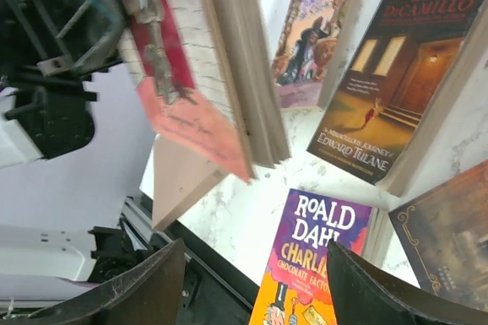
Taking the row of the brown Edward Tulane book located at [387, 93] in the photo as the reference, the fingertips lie below it.
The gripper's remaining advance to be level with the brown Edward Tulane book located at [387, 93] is 21.2 centimetres.
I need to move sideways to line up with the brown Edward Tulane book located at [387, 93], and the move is 13.1 centimetres to the right.
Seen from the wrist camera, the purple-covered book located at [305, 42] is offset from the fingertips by 6.7 centimetres to the right.
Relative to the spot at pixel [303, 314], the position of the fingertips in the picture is higher.
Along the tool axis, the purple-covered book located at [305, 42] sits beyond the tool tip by 37.2 centimetres.
